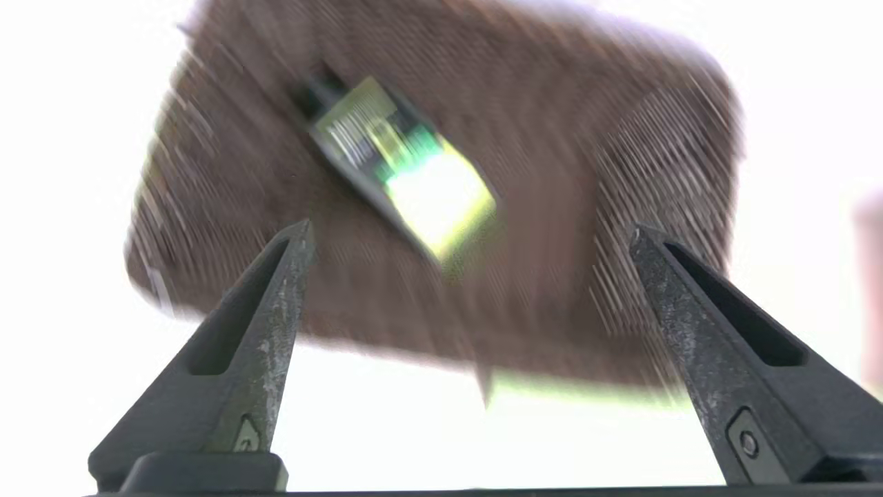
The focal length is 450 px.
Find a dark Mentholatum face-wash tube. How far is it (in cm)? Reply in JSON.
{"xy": [390, 154], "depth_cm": 27.3}
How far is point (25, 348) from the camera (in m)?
0.274
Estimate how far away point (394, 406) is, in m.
0.296
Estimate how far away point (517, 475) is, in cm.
29.5
